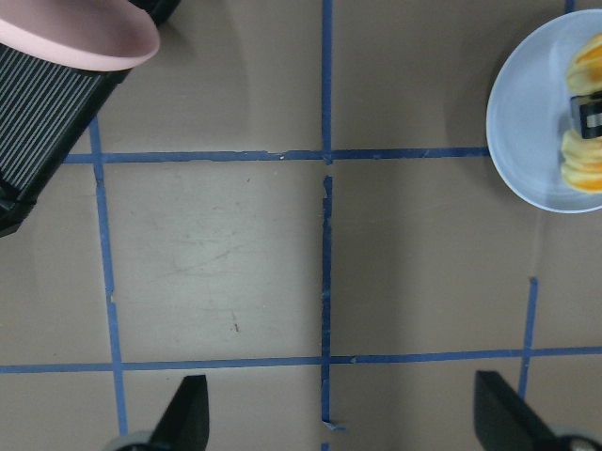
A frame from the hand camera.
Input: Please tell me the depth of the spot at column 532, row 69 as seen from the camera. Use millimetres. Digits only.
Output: 461
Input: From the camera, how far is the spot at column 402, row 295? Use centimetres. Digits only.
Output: 50.7
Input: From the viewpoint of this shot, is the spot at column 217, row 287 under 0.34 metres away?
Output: No
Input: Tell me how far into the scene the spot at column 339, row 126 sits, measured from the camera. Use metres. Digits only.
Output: 0.461
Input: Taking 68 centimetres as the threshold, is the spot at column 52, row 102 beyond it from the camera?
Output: No
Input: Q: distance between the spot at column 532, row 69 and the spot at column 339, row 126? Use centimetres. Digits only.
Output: 21.5
